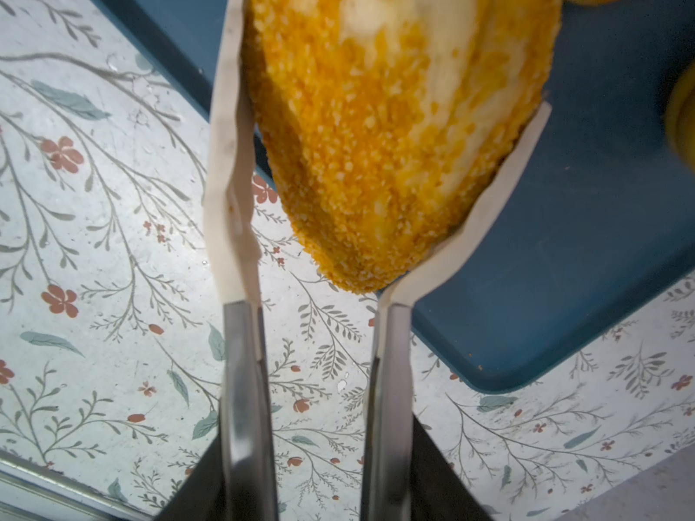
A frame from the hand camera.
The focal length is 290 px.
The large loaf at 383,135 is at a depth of 7.2 cm.
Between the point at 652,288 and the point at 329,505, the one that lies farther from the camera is the point at 329,505.
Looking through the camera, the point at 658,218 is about 18.8 cm away.
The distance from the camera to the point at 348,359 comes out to 19.5 cm.
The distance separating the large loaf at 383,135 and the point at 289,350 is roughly 14.6 cm.
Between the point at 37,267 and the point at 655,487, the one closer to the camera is the point at 37,267.
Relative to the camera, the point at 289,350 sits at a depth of 18.4 cm.
